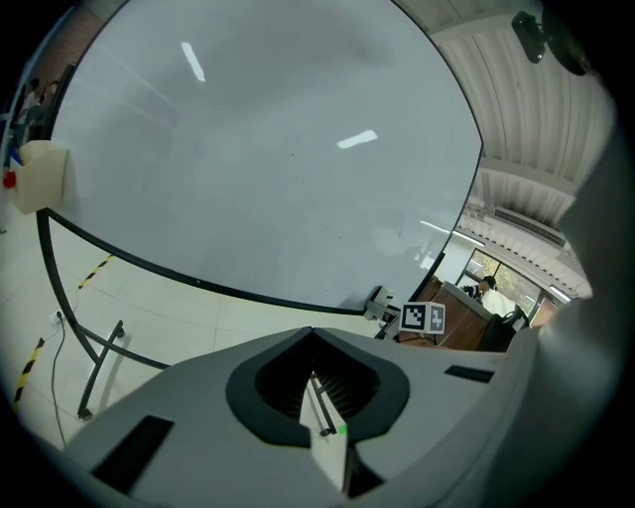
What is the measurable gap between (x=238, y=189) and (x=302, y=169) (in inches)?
4.09

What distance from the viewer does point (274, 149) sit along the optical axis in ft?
0.65

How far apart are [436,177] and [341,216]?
0.33 meters

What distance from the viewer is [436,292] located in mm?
1357

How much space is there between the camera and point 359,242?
1.073 feet

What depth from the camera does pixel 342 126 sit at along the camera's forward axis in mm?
211

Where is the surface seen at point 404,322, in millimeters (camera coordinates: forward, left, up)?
(277, -197, -161)

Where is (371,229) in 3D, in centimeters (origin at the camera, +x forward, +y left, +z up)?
(32.3, -13.0, 4.4)

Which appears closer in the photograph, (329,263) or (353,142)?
(353,142)

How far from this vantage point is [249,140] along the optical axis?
0.18 meters

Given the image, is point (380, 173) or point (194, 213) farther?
point (380, 173)

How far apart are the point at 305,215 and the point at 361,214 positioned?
0.397 ft

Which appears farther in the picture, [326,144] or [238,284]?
[238,284]

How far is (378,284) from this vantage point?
0.42 m

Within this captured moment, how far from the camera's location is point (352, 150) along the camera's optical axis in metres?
0.23

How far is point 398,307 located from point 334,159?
0.59m

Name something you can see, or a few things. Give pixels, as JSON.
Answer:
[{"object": "person", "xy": [487, 289]}, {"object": "ribbed metal ceiling", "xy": [515, 119]}]

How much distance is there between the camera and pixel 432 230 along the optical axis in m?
0.42
